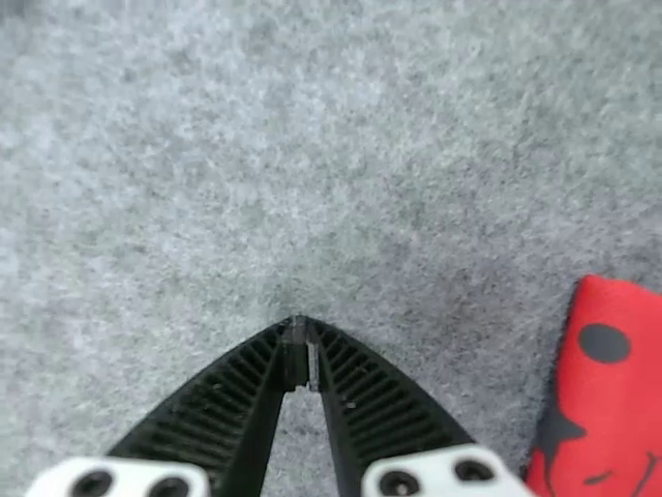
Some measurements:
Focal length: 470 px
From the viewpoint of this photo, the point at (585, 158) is 124 mm away.
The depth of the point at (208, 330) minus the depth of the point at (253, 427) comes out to 42 mm.
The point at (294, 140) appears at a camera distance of 120 mm.
